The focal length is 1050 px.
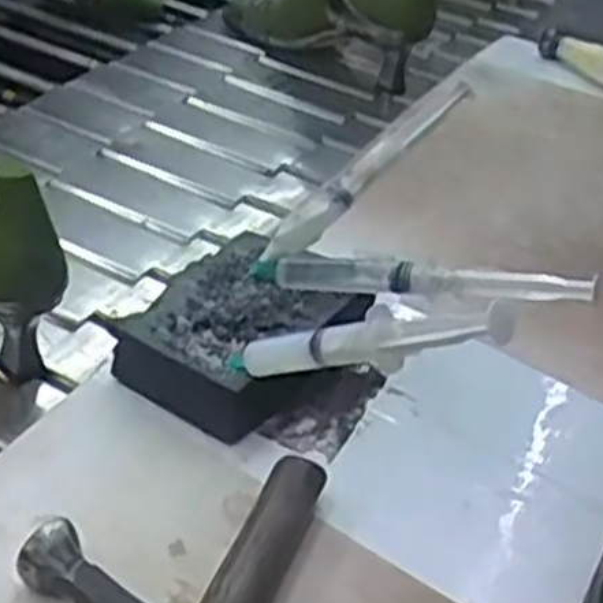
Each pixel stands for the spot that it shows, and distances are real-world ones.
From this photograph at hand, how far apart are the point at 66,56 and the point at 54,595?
70.3cm

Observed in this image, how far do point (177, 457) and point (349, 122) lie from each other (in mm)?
527

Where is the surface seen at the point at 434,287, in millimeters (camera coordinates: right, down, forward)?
(64, -6, 517)

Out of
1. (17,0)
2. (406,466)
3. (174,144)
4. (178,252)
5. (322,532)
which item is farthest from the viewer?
(17,0)

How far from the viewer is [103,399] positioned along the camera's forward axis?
0.496 metres

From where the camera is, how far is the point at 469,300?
50.8 cm

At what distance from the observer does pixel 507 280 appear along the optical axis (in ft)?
1.651

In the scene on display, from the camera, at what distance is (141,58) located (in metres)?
1.024

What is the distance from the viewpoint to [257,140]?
2.954 ft

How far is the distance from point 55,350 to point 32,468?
169 millimetres

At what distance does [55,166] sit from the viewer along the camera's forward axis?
2.591ft

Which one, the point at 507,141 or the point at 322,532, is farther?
the point at 507,141

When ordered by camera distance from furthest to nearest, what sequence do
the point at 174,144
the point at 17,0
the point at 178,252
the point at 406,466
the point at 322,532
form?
the point at 17,0, the point at 174,144, the point at 178,252, the point at 406,466, the point at 322,532

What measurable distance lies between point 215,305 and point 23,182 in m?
0.116

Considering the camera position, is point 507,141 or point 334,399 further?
point 507,141

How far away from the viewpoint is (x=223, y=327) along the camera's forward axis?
0.515m

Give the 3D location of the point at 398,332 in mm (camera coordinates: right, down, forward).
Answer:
(38, 13, 419)

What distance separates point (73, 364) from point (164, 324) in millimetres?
126

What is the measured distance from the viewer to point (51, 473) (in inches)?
17.83

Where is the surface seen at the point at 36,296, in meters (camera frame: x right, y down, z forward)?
(-0.140, -0.003, 0.542)

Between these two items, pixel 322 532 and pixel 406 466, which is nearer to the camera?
pixel 322 532

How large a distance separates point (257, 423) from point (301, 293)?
81 mm

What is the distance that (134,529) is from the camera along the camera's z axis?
439 mm
